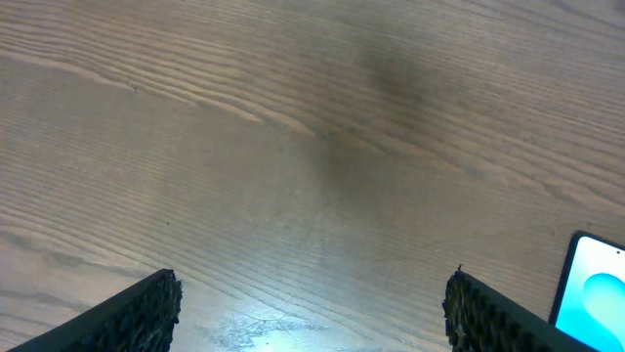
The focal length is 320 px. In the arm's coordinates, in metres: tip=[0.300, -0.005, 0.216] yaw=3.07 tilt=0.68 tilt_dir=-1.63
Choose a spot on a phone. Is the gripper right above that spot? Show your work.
Phone: pixel (587, 316)
Where the gripper would land: (316, 260)
Error right in the image ≈ 0.250 m
Error up in the image ≈ -0.048 m
Image right, in the arm's axes = (cos(yaw), sin(yaw)) = (cos(3.07), sin(3.07)) = (-0.997, 0.072)
Image up, in the arm's axes = (-sin(yaw), cos(yaw)) = (-0.072, -0.997)
Move = error right * image right + error up * image up = 0.250 * (-0.997, 0.072) + (-0.048) * (-0.072, -0.997) = (-0.246, 0.066) m
Goal = tip + move = (0.300, -0.005) + (-0.246, 0.066) = (0.054, 0.061) m
Length of the move = sqrt((-0.246)^2 + 0.066^2) = 0.255 m
Lined up (within 0.02 m)? 0.255 >= 0.02, so no
